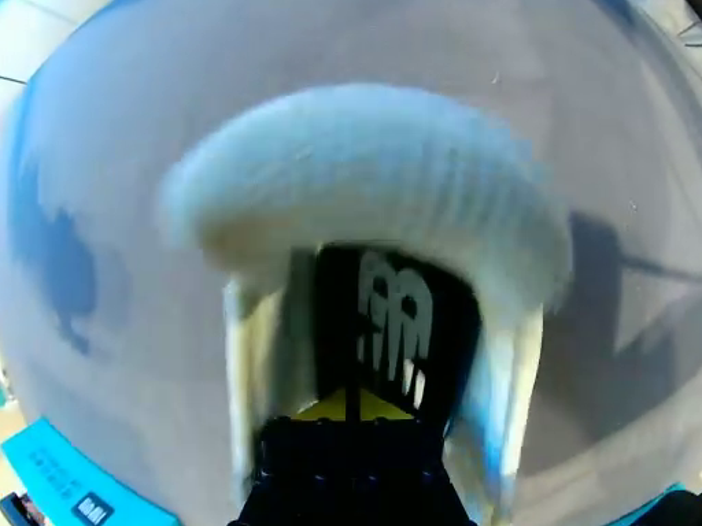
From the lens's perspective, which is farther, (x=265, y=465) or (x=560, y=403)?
(x=560, y=403)

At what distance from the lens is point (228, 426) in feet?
0.527

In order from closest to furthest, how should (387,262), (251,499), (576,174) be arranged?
(251,499) < (387,262) < (576,174)

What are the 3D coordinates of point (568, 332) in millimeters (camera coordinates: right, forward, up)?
(125, 129, -38)

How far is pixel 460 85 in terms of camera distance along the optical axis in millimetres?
126

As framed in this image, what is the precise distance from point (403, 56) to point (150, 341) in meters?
0.240

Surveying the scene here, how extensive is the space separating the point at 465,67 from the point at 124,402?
35.3cm

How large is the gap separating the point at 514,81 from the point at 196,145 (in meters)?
0.188

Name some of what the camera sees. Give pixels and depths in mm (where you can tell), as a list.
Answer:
- white logo (391, 326): 103 mm
- shoe (370, 169)

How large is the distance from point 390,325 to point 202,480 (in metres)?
0.228

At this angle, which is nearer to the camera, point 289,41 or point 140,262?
point 289,41

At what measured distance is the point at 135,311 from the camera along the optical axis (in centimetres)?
16.2

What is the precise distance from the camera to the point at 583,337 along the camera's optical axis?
0.421 ft

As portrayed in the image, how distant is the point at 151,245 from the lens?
6.10 inches

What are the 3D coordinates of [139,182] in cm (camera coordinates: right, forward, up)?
(-14.3, 15.3, 5.6)

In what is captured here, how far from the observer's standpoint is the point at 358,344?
0.356ft

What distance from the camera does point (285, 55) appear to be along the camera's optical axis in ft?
0.443

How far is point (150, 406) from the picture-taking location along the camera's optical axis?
170 mm
